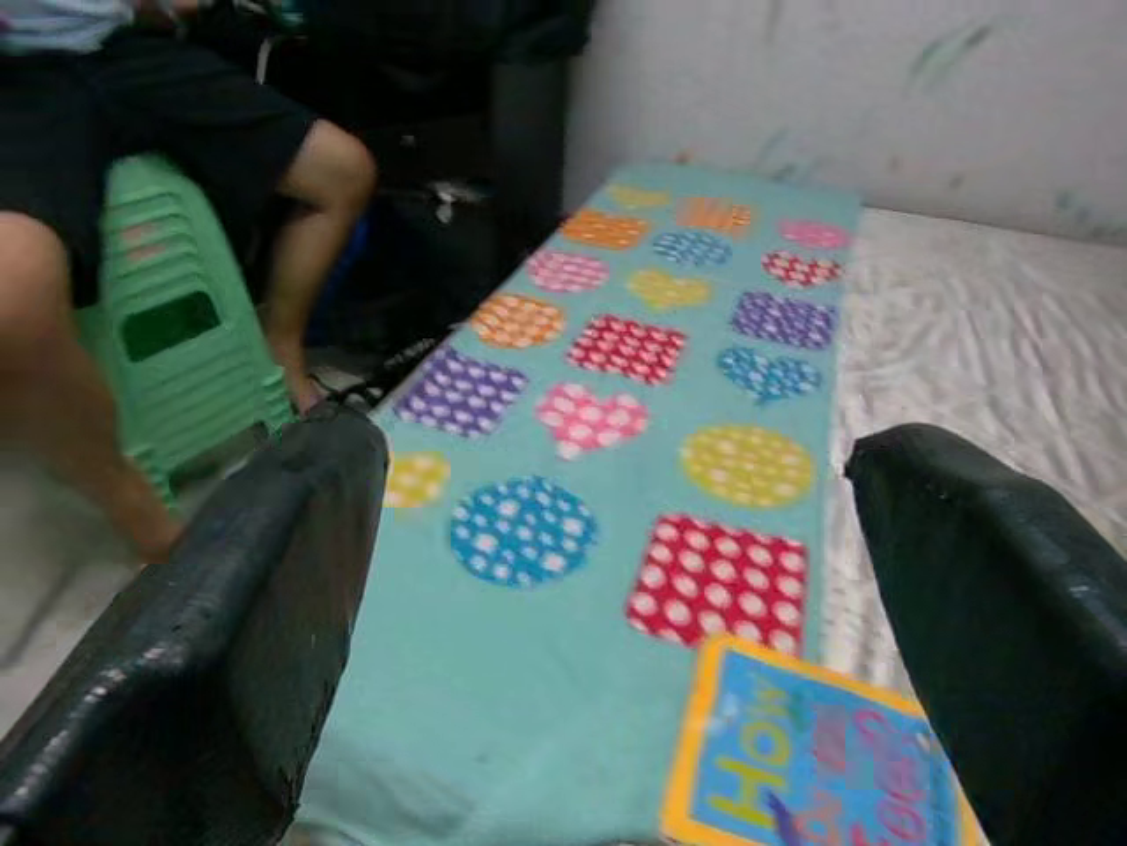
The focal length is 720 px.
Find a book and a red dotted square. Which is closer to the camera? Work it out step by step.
Book: pixel (796, 753), depth ≈ 47.0 cm
Red dotted square: pixel (710, 577), depth ≈ 59.6 cm
Depths: 47.0 < 59.6
Closer: book
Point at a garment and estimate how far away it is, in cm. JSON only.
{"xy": [150, 92], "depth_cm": 95.8}
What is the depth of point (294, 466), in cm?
7.5
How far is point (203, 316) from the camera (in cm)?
110.2
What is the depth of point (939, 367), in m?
0.896
